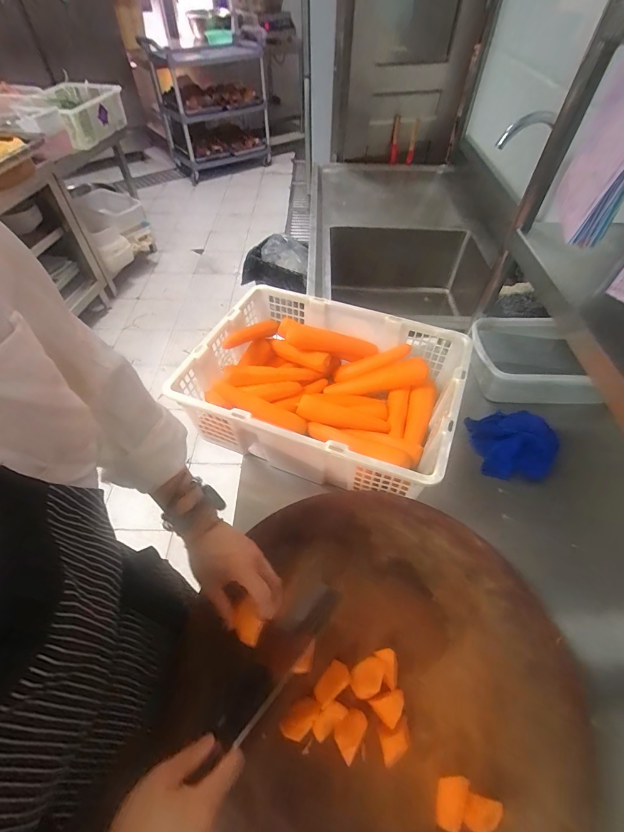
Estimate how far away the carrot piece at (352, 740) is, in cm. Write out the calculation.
Edges: (363, 713), (341, 756)
Real size ≈ 5.4 cm
Size in pixels = sqrt((363 - 341)^2 + (756 - 713)^2) = 48 px
Focal length ≈ 360 px
Distance from the camera = focal length * real size / size in pixels = 360 * 5.4 / 48 = 40.5 cm
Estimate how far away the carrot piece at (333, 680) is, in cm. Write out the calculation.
Edges: (346, 665), (317, 702)
Real size ≈ 5.5 cm
Size in pixels = sqrt((346 - 317)^2 + (702 - 665)^2) = 47 px
Distance from the camera = focal length * real size / size in pixels = 360 * 5.5 / 47 = 42.1 cm
